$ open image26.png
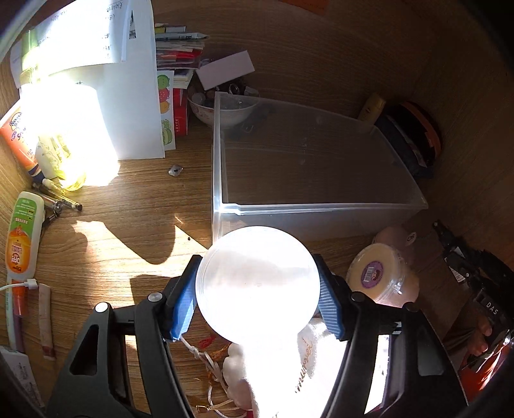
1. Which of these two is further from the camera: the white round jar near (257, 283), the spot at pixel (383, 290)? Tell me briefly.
The spot at pixel (383, 290), I'd say.
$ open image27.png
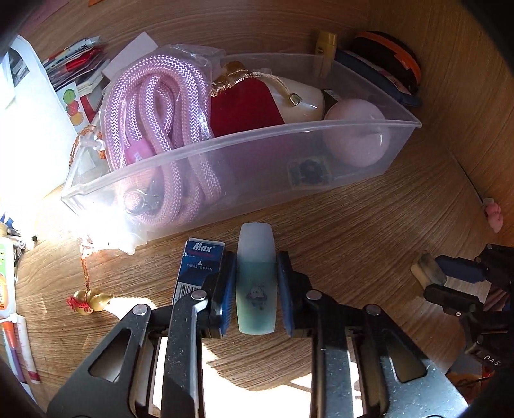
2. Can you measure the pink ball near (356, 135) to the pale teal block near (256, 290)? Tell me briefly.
Roughly 0.109 m in a straight line.
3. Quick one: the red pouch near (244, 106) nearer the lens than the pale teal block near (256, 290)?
No
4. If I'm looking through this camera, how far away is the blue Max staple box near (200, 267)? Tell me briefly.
0.118 m from the camera.
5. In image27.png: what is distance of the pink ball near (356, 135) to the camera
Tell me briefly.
Close to 0.104 m.
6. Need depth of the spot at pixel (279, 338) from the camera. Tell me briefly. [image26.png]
Close to 0.080 m.
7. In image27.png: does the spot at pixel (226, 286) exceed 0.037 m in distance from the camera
Yes
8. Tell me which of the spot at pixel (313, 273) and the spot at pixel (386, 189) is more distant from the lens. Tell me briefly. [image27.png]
The spot at pixel (386, 189), by depth.
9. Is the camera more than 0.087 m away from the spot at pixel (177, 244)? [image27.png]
Yes
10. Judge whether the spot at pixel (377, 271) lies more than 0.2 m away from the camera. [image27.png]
No
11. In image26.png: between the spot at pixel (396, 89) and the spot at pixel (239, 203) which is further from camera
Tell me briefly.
The farther one is the spot at pixel (396, 89).
